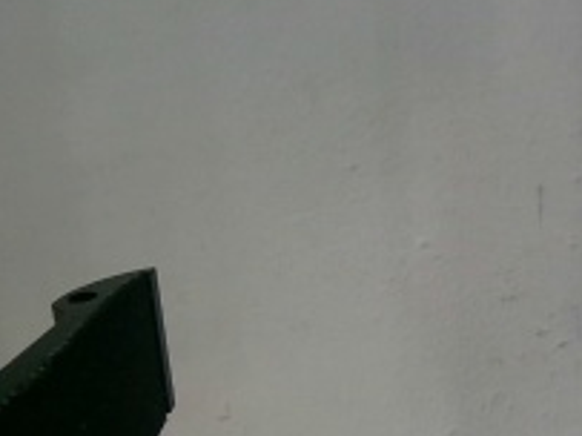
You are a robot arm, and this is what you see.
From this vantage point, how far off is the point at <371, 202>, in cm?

Relative to the camera, the point at <371, 202> sits at a depth of 23.7cm.

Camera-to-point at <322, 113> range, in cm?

The camera sees the point at <322, 113> at a depth of 23.2cm.

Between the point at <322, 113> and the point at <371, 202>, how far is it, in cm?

The distance from the point at <371, 202> to the point at <322, 113> is 3.8cm.

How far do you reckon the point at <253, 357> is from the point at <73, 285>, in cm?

A string stretched from the point at <253, 357> to the point at <73, 285> would measure 7.7cm.

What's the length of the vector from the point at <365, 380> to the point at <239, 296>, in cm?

The vector from the point at <365, 380> to the point at <239, 296> has a length of 6.2cm.

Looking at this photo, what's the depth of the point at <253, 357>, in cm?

The estimated depth of the point at <253, 357> from the camera is 26.1cm.

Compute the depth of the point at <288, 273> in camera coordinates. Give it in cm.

The point at <288, 273> appears at a camera distance of 24.9cm.

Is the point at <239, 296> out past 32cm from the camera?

nope

